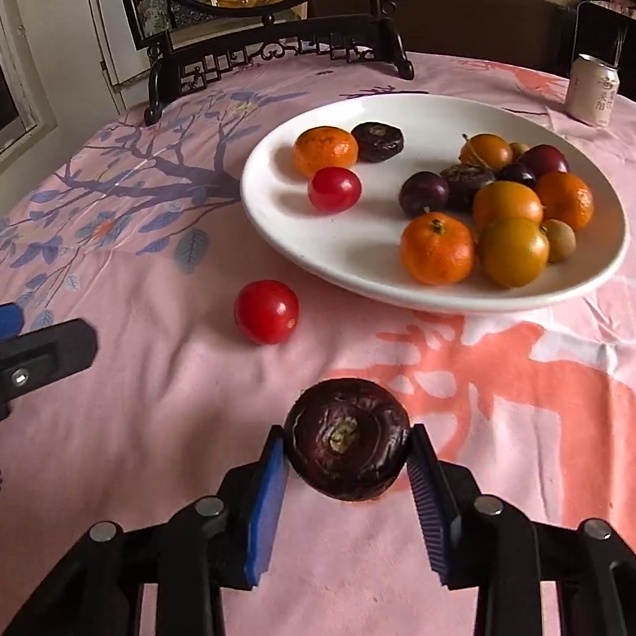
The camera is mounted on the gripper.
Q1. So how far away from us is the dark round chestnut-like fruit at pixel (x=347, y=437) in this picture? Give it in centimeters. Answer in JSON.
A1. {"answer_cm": 10.8}

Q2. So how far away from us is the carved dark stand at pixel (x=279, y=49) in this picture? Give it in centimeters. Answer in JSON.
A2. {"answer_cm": 42.8}

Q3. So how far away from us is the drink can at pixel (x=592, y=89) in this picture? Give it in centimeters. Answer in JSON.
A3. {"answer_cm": 30.4}

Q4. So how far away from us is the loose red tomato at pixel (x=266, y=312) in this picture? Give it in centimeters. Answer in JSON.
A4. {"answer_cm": 17.0}

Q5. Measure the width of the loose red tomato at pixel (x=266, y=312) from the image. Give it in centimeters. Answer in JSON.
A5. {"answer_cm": 3.1}

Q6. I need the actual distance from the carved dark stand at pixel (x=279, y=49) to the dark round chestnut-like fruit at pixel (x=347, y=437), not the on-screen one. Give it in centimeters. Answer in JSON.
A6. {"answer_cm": 57.5}

